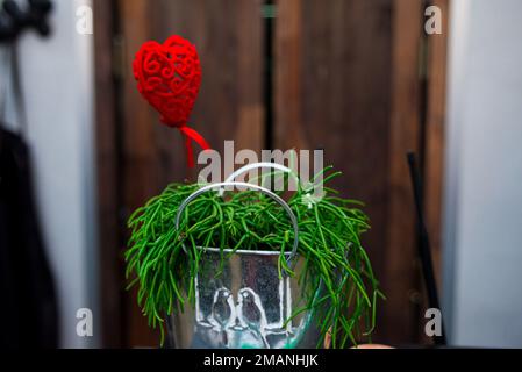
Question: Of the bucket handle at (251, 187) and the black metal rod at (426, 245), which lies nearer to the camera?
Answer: The nearer one is the bucket handle.

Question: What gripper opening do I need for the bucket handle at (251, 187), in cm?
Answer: 8.6 centimetres, roughly.

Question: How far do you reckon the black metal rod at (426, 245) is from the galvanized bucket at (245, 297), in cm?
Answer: approx 20.9 centimetres

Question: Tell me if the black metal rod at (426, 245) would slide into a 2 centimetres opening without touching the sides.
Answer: yep

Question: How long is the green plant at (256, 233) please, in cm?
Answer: 20.5 centimetres, roughly.

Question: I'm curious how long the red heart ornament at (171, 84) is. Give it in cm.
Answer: My estimate is 11.1 centimetres.

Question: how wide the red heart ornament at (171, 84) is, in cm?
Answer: Probably around 5.5 centimetres.

